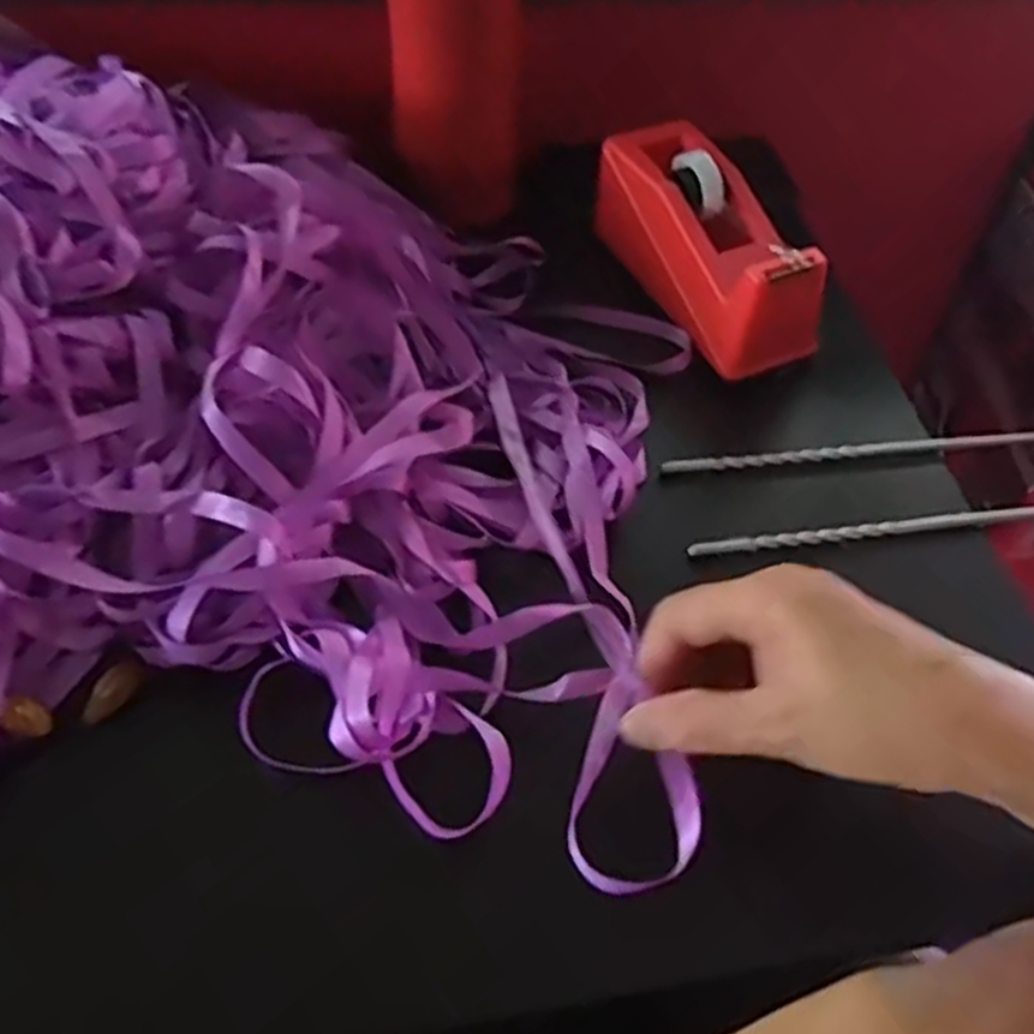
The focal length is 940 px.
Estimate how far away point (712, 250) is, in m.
0.477
